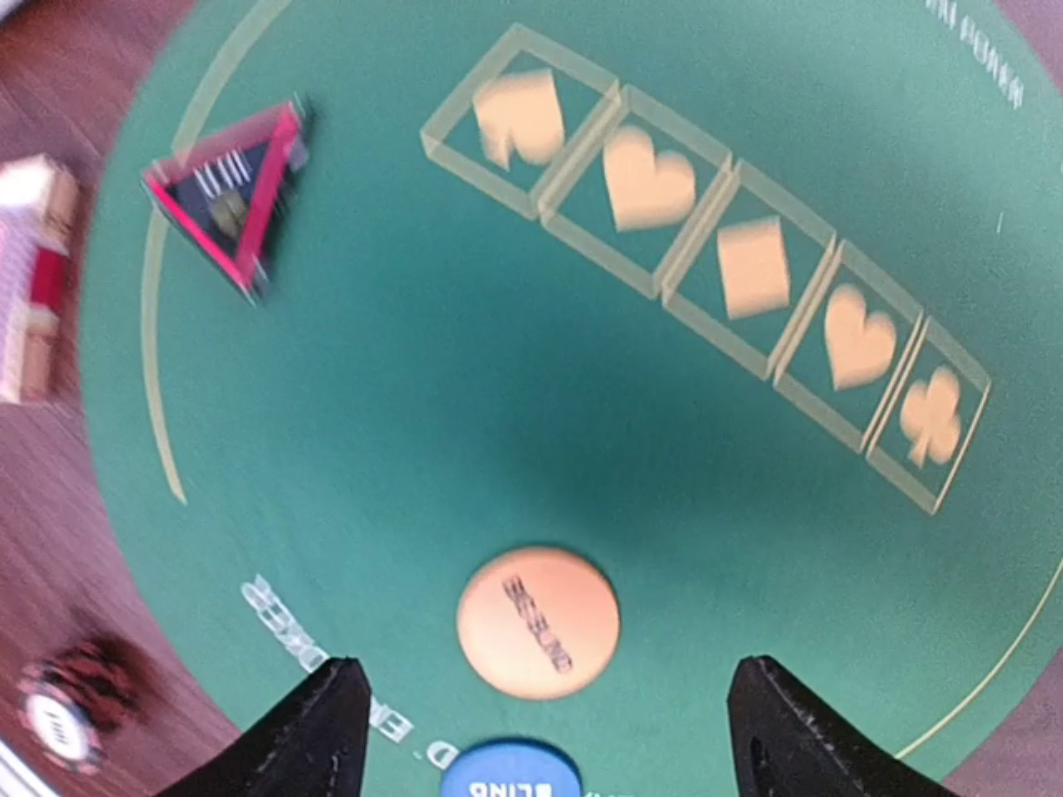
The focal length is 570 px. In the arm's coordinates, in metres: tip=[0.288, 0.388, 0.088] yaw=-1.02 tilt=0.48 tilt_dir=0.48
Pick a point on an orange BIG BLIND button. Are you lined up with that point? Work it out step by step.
Orange BIG BLIND button: pixel (537, 613)
Spot straight below the gripper: (540, 589)
Error right in the image ≈ 0.000 m
Error up in the image ≈ -0.008 m
Image right, in the arm's axes = (cos(yaw), sin(yaw)) = (cos(-1.02), sin(-1.02)) = (0.523, -0.852)
Image up, in the arm's axes = (-sin(yaw), cos(yaw)) = (0.852, 0.523)
Move = error right × image right + error up × image up = 0.000 × (0.523, -0.852) + (-0.008) × (0.852, 0.523) = (-0.007, -0.004) m
Goal = tip + move = (0.288, 0.388) + (-0.007, -0.004) = (0.281, 0.384) m
Length of the move = √((-0.007)² + (-0.004)²) = 0.008 m
Lined up (within 0.02 m)? 0.008 < 0.02, so yes
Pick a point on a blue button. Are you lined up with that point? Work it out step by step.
Blue button: pixel (504, 767)
Spot straight below the gripper: (540, 589)
Error right in the image ≈ -0.013 m
Error up in the image ≈ -0.067 m
Image right, in the arm's axes = (cos(yaw), sin(yaw)) = (cos(-1.02), sin(-1.02)) = (0.523, -0.852)
Image up, in the arm's axes = (-sin(yaw), cos(yaw)) = (0.852, 0.523)
Move = error right × image right + error up × image up = -0.013 × (0.523, -0.852) + (-0.067) × (0.852, 0.523) = (-0.064, -0.024) m
Goal = tip + move = (0.288, 0.388) + (-0.064, -0.024) = (0.224, 0.364) m
Length of the move = √((-0.064)² + (-0.024)²) = 0.068 m
Lined up (within 0.02 m)? 0.068 ≥ 0.02, so no
